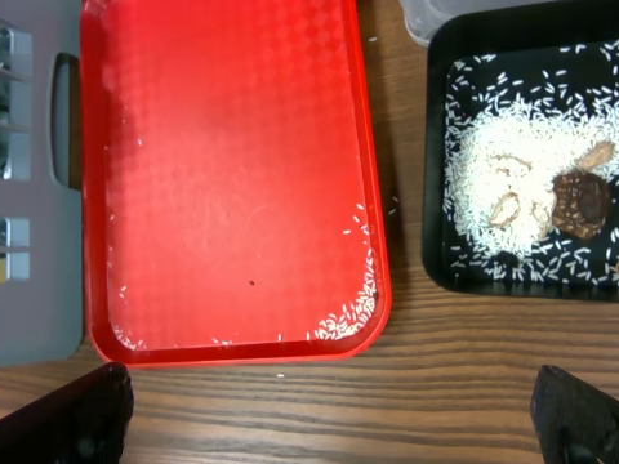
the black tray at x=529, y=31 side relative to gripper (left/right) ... right
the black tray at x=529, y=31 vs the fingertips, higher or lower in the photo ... higher
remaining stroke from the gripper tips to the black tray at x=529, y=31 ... 242 mm
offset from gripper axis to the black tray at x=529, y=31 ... right by 133 mm / up by 77 mm
